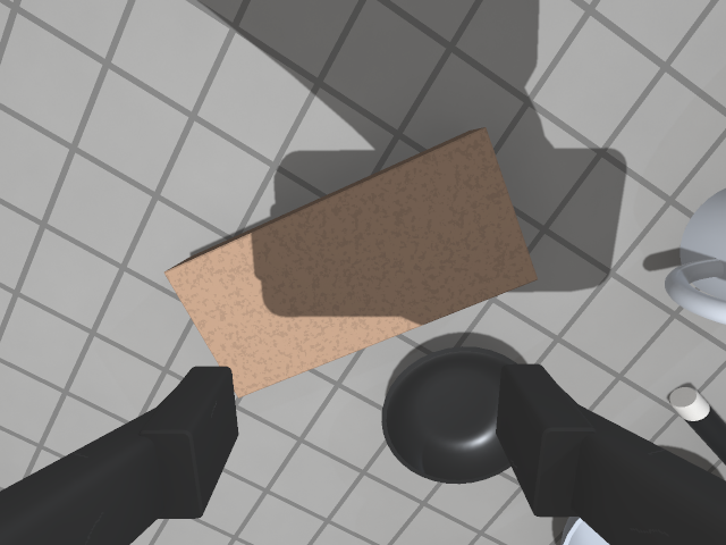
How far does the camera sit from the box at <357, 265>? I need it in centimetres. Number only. 21.0
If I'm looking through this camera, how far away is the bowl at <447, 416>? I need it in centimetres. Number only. 26.8
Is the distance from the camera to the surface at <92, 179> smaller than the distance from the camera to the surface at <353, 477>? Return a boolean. True
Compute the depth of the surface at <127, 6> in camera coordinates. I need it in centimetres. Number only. 20.9
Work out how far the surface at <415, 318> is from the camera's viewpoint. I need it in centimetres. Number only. 21.7
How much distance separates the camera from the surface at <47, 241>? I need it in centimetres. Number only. 24.4
